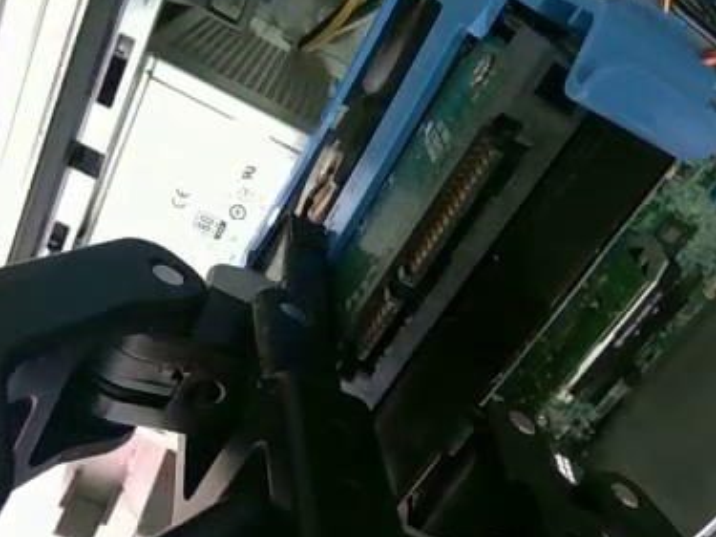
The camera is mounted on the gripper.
Question: hey which is further back, the surface at 81,176 or the disk at pixel 474,171
Return JSON.
Answer: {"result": "surface at 81,176"}

Question: Tell me: the surface at 342,459 or the surface at 165,12, which is nearer the camera? Return JSON.
Answer: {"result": "surface at 342,459"}

Question: I'd like the distance from the camera to the surface at 673,8. Use centimetres. Return JSON.
Answer: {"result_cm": 35.9}

Question: What's the distance from my viewpoint to the surface at 562,362, in centimetres? Return JSON.
Answer: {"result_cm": 42.4}

Question: the depth at the surface at 568,197, in centimetres? Return JSON.
Answer: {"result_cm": 11.1}

Question: Depth reading at the surface at 130,188, in centimetres? Return JSON.
Answer: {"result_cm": 29.6}

